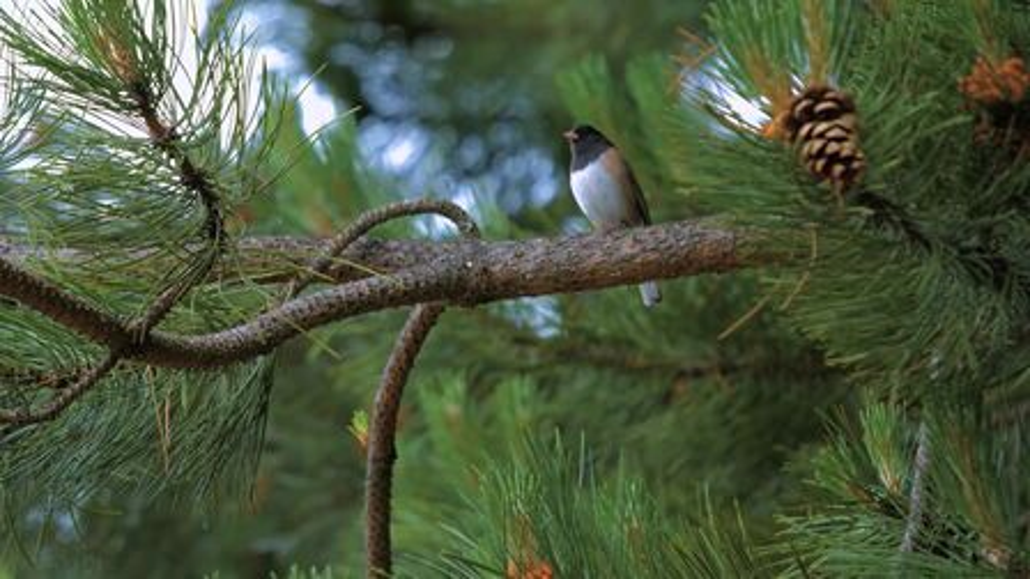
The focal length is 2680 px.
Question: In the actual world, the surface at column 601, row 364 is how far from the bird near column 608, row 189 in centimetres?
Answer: 15

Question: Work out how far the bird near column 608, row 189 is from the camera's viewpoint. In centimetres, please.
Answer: 196

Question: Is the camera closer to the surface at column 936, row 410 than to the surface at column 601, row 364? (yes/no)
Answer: Yes

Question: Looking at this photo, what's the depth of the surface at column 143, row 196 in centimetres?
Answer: 135

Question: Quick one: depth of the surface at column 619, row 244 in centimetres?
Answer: 150

